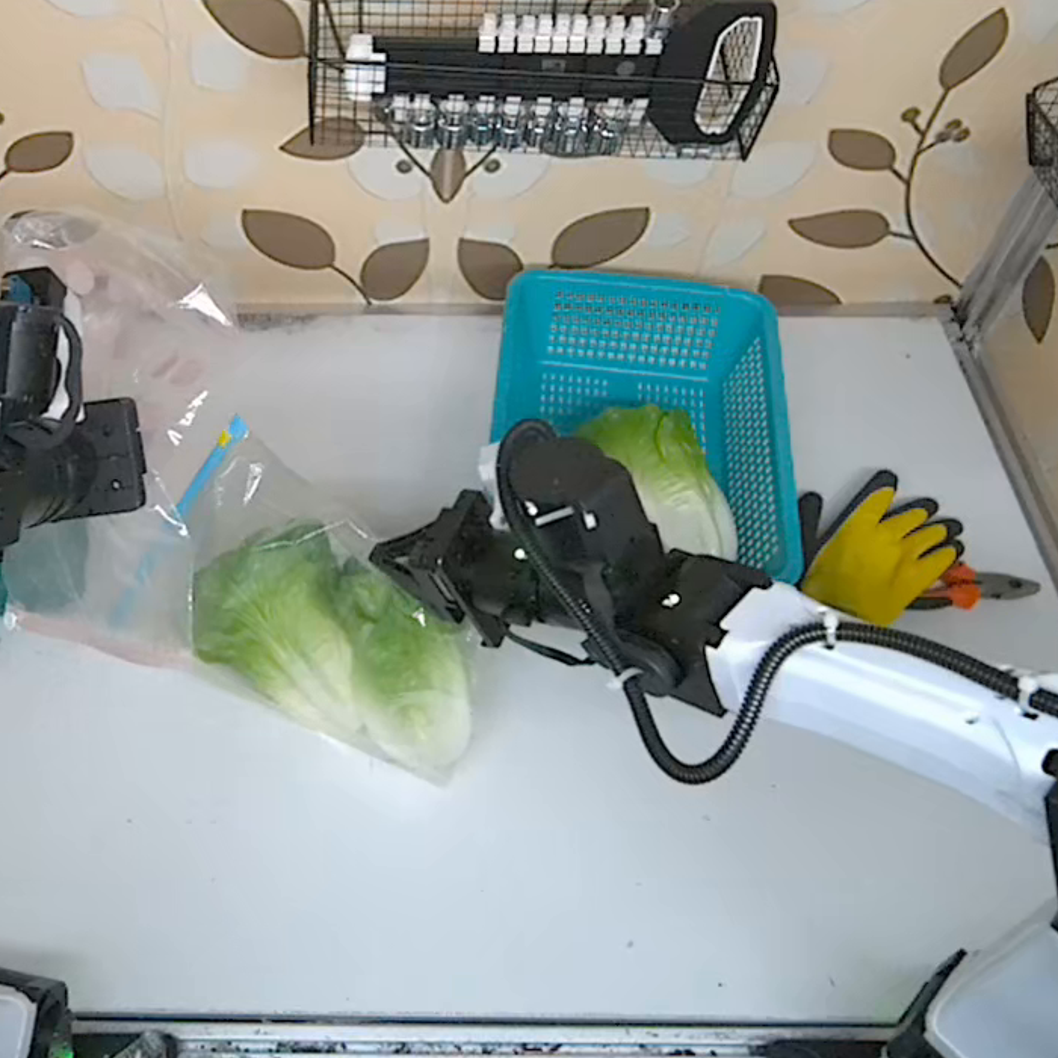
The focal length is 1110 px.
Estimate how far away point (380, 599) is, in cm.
82.5
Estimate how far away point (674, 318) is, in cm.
113.0
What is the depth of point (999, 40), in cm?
100.8
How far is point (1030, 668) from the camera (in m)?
0.970
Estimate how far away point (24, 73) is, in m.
1.051
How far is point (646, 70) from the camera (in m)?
0.857
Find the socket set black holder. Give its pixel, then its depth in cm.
(703, 68), 85.3 cm
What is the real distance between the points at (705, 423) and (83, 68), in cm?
69.8
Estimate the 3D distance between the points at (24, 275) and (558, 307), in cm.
62.6
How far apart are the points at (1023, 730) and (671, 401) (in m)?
0.697
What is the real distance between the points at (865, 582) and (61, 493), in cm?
71.0
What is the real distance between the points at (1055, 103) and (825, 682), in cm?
57.7
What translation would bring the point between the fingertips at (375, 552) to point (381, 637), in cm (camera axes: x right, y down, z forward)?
0.4, 6.2, -0.1
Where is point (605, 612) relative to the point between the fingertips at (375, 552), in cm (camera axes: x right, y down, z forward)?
13.3, 1.5, -17.4
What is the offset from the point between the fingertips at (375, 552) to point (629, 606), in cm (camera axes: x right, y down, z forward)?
15.0, 1.3, -16.0
